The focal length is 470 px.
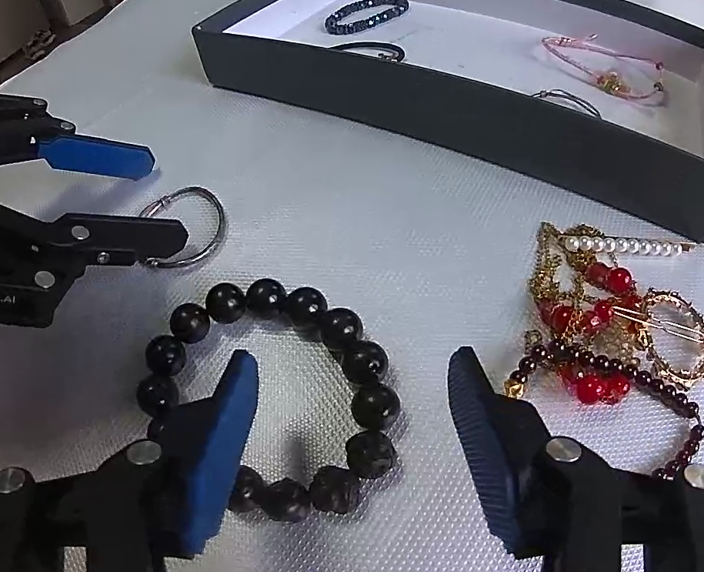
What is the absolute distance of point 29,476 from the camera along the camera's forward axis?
65 mm

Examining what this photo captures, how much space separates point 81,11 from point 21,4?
46.7cm

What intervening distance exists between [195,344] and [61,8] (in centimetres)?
345.7

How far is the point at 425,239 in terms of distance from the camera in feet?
0.606

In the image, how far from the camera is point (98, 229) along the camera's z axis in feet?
0.502

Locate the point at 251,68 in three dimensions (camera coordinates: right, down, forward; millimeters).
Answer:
(-56, -120, 238)

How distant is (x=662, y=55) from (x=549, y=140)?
0.173 metres

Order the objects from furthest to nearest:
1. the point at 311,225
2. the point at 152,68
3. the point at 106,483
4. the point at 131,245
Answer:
the point at 152,68 > the point at 311,225 > the point at 131,245 > the point at 106,483

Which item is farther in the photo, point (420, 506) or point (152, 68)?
point (152, 68)

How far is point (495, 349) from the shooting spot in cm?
15.4

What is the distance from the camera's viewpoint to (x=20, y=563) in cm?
4.8

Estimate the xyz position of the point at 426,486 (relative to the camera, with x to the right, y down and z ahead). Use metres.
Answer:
(0.022, 0.059, 0.130)

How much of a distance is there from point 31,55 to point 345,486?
3.283 m

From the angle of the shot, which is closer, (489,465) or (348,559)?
(489,465)

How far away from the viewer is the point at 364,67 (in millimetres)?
200

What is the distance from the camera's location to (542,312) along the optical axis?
158 millimetres

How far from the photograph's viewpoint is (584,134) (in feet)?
0.546

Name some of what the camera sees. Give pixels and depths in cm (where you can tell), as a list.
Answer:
- dark open box (432, 104): 19.7 cm
- black bead bracelet (278, 396)
- silver bangle (221, 224)
- blue bead bracelet (367, 13)
- pink string bracelet (605, 69)
